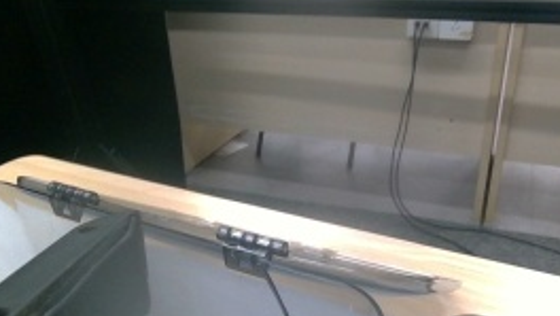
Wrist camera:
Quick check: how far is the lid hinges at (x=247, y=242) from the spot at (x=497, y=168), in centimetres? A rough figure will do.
131 centimetres.
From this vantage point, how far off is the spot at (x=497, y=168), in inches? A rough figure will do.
52 inches.
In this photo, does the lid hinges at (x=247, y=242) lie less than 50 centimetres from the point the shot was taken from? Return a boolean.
True
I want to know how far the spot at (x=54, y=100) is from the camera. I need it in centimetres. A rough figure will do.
145 centimetres.
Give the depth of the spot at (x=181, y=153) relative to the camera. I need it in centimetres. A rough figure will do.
142 centimetres.
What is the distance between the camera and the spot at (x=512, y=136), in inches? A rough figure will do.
50 inches.
